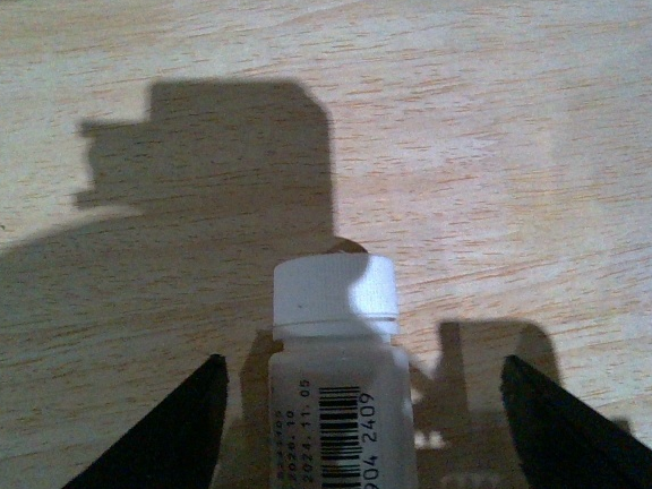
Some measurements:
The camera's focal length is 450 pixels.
[request] Am I supposed to move up or down in my camera frame to point at the drawer @ 474,143? Reply in plain English.
[reply] I'd say up.
[request] what's the forward distance to the drawer @ 474,143 from the fingertips along the approach axis
Reply in plain English.
[reply] That'd be 2.0 inches.
[request] Estimate how far from the lens the bottle @ 339,437 is. Reply in plain English.
[reply] That's 3.2 inches.
